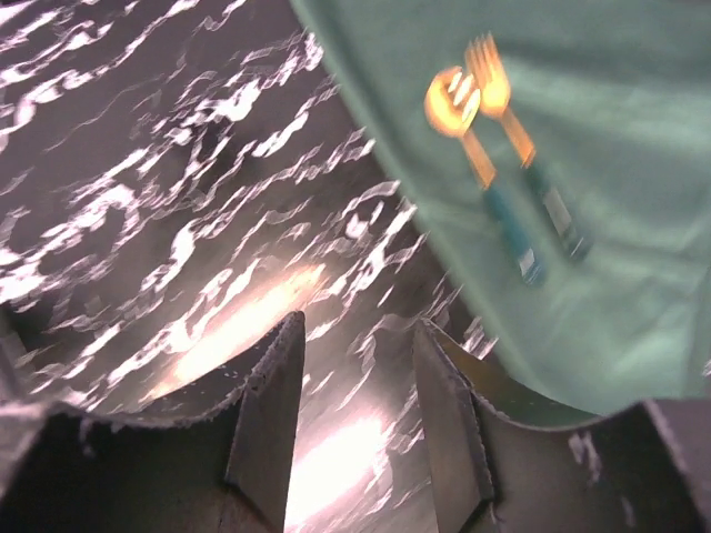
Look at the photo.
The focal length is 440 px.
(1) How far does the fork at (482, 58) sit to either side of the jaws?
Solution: Roughly 10.8cm right for the fork at (482, 58).
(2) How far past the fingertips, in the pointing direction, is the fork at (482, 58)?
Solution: 29.6cm along the approach axis.
